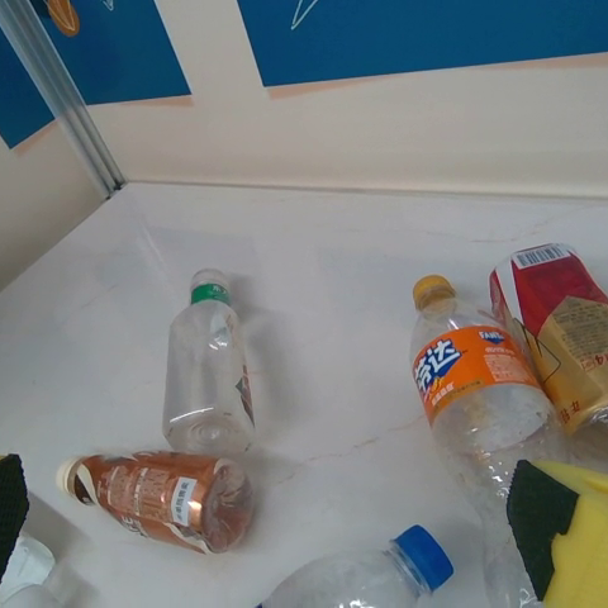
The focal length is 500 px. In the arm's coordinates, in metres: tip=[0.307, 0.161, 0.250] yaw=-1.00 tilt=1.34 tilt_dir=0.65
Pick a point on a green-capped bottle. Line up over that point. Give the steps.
Green-capped bottle: pixel (204, 374)
Going straight down, the gripper lands: below the image
Error right in the image ≈ -0.102 m
Error up in the image ≈ 0.199 m
Image right, in the arm's axes = (cos(yaw), sin(yaw)) = (cos(-1.00), sin(-1.00)) = (0.540, -0.841)
Image up, in the arm's axes = (-sin(yaw), cos(yaw)) = (0.841, 0.540)
Move = error right × image right + error up × image up = -0.102 × (0.540, -0.841) + 0.199 × (0.841, 0.540) = (0.112, 0.193) m
New position = tip + move = (0.307, 0.161) + (0.112, 0.193) = (0.419, 0.354) m
Distance to move = √(0.112² + 0.193²) = 0.223 m
Lined up before moving (within 0.02 m)? 0.223 ≥ 0.02, so no
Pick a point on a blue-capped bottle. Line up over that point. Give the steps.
Blue-capped bottle: pixel (364, 576)
Going straight down, the gripper lands: below the image
Error right in the image ≈ -0.011 m
Error up in the image ≈ 0.066 m
Image right, in the arm's axes = (cos(yaw), sin(yaw)) = (cos(-1.00), sin(-1.00)) = (0.540, -0.841)
Image up, in the arm's axes = (-sin(yaw), cos(yaw)) = (0.841, 0.540)
Move = error right × image right + error up × image up = -0.011 × (0.540, -0.841) + 0.066 × (0.841, 0.540) = (0.050, 0.045) m
New position = tip + move = (0.307, 0.161) + (0.050, 0.045) = (0.357, 0.206) m
Distance to move = √(0.050² + 0.045²) = 0.067 m
Lined up before moving (within 0.02 m)? 0.067 ≥ 0.02, so no
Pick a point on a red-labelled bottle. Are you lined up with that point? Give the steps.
Red-labelled bottle: pixel (566, 329)
Going straight down, the gripper lands: below the image
Error right in the image ≈ 0.138 m
Error up in the image ≈ 0.170 m
Image right, in the arm's axes = (cos(yaw), sin(yaw)) = (cos(-1.00), sin(-1.00)) = (0.540, -0.841)
Image up, in the arm's axes = (-sin(yaw), cos(yaw)) = (0.841, 0.540)
Move = error right × image right + error up × image up = 0.138 × (0.540, -0.841) + 0.170 × (0.841, 0.540) = (0.217, -0.024) m
New position = tip + move = (0.307, 0.161) + (0.217, -0.024) = (0.524, 0.137) m
Distance to move = √(0.217² + (-0.024)²) = 0.218 m
Lined up (within 0.02 m)? 0.218 ≥ 0.02, so no
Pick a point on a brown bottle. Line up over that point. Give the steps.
Brown bottle: pixel (161, 498)
Going straight down, the gripper lands: below the image
Error right in the image ≈ -0.124 m
Error up in the image ≈ 0.106 m
Image right, in the arm's axes = (cos(yaw), sin(yaw)) = (cos(-1.00), sin(-1.00)) = (0.540, -0.841)
Image up, in the arm's axes = (-sin(yaw), cos(yaw)) = (0.841, 0.540)
Move = error right × image right + error up × image up = -0.124 × (0.540, -0.841) + 0.106 × (0.841, 0.540) = (0.022, 0.162) m
New position = tip + move = (0.307, 0.161) + (0.022, 0.162) = (0.329, 0.323) m
Distance to move = √(0.022² + 0.162²) = 0.163 m
Lined up before moving (within 0.02 m)? 0.163 ≥ 0.02, so no
